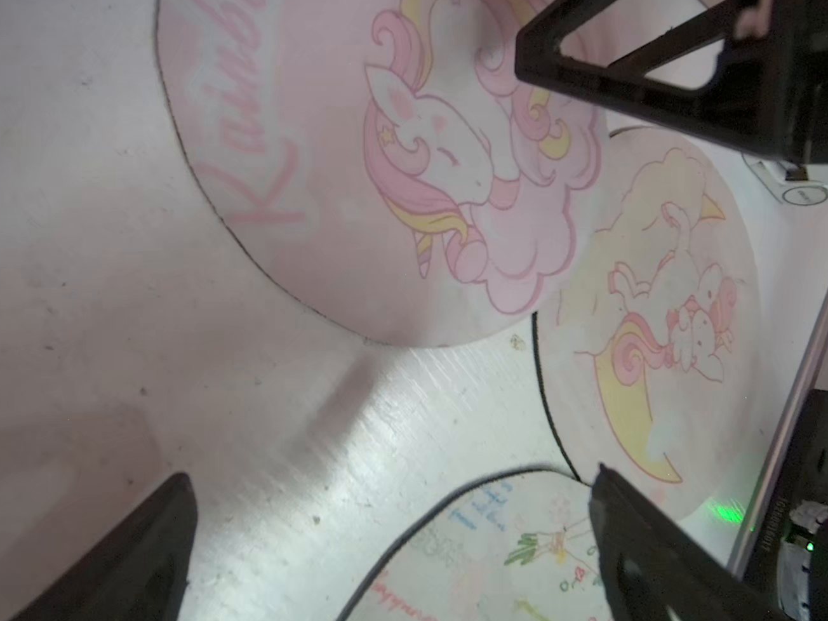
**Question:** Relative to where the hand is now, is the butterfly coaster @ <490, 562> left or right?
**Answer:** Right!

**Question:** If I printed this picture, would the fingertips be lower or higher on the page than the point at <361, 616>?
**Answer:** The fingertips are higher in the picture.

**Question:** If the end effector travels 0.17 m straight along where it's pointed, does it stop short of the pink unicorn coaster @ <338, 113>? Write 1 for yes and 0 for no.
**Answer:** 0

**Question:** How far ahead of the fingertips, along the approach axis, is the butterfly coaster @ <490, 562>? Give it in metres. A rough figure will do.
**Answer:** Roughly 0.03 m ahead of the tips.

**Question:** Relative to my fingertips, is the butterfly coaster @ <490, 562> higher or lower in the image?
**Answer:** In the image, the butterfly coaster @ <490, 562> appears lower than the fingertips.

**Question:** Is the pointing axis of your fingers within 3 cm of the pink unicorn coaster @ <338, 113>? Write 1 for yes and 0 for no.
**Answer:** 0

